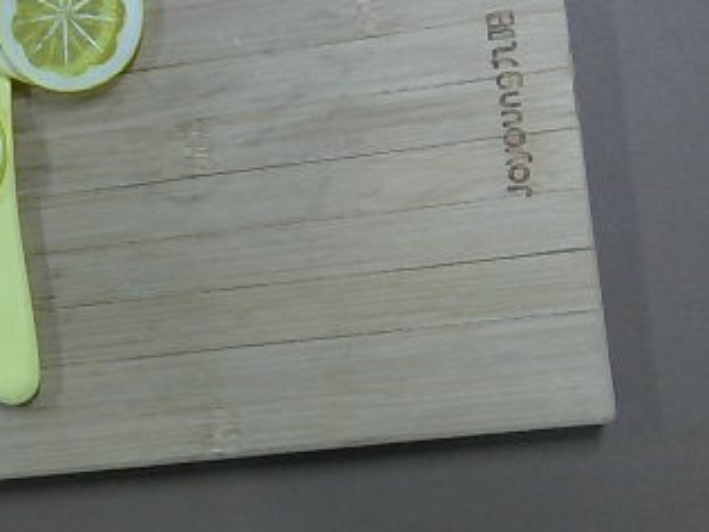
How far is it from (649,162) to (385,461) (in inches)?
5.97

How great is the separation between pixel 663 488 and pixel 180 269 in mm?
199

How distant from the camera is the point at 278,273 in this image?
394 mm

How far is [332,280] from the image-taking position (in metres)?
0.393

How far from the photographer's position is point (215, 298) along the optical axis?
39.5 cm

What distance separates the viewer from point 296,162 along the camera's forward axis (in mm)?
397

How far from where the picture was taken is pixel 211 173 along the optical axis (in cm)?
39.9

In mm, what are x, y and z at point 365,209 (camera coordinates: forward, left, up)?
(394, -4, 22)

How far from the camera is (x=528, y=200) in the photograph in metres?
0.391

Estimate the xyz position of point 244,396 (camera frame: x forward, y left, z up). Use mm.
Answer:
(392, 42, -50)

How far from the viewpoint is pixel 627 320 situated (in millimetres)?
401

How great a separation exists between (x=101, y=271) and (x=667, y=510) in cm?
23.2

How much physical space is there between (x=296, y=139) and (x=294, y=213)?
2.8cm

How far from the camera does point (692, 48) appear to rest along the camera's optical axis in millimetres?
408

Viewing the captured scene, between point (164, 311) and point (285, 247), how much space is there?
53 millimetres

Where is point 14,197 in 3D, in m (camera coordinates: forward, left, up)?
(0.396, 0.133, 0.027)

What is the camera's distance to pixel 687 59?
40.8cm

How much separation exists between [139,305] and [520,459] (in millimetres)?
157
